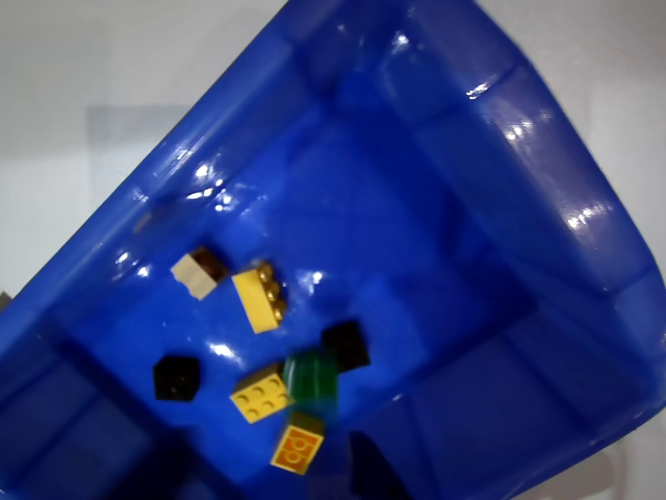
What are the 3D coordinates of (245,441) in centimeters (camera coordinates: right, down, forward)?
(-4.1, 8.9, 17.3)

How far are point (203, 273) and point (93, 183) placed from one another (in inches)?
2.31

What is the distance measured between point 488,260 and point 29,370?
182mm

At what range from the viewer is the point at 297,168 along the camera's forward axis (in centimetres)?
13.3

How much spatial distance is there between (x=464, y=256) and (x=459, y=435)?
0.207 feet

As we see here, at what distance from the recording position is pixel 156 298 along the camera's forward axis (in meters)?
0.15

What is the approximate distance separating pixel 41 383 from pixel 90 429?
2.7 centimetres

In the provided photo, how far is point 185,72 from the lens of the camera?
130mm

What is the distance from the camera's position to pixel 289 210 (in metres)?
0.14

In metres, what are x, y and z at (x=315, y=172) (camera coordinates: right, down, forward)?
(-0.006, -0.030, 0.133)

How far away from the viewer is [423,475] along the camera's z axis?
0.12 meters

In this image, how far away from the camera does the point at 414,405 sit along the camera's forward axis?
14.8cm

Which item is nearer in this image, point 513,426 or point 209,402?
point 513,426

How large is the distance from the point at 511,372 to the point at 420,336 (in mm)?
36

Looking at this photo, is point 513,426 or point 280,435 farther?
point 280,435

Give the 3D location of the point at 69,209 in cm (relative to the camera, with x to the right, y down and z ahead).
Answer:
(-10.6, -1.8, 14.7)

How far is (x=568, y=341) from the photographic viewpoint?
0.386 ft

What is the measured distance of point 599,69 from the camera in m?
0.12

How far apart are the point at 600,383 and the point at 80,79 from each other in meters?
0.20

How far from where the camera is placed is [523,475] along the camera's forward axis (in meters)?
0.10
